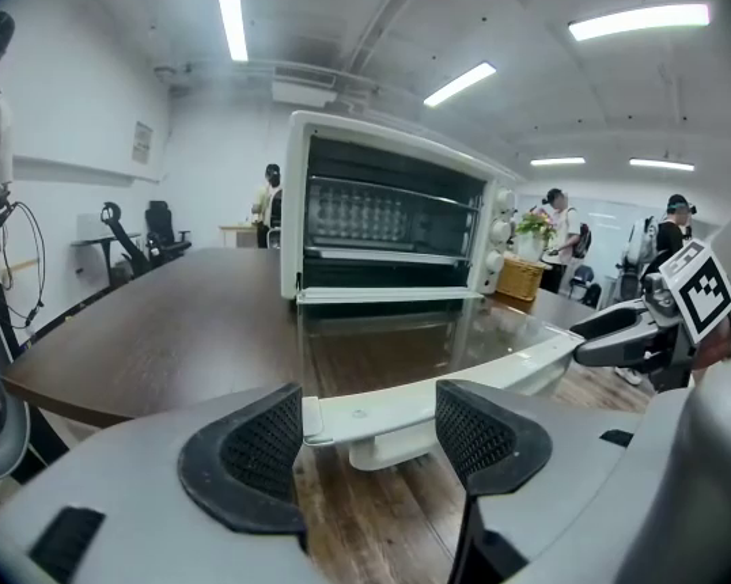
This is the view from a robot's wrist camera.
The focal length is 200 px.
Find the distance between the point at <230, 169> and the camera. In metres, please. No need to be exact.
2.68 m
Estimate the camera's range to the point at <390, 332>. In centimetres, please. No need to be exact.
26 cm
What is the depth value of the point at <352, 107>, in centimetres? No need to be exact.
265 cm
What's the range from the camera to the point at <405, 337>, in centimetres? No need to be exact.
25 cm
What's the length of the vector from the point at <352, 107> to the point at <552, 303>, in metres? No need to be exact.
3.82 m
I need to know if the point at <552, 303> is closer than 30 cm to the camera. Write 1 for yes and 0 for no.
0
